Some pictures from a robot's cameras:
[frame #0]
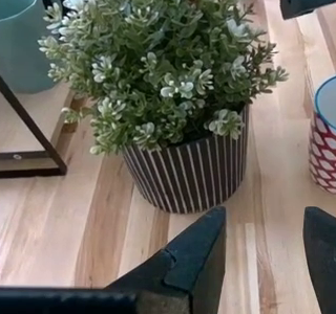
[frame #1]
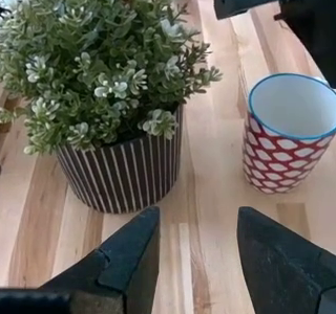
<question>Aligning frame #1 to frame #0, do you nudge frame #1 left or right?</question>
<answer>right</answer>
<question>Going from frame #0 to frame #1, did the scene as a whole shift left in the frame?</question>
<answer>yes</answer>
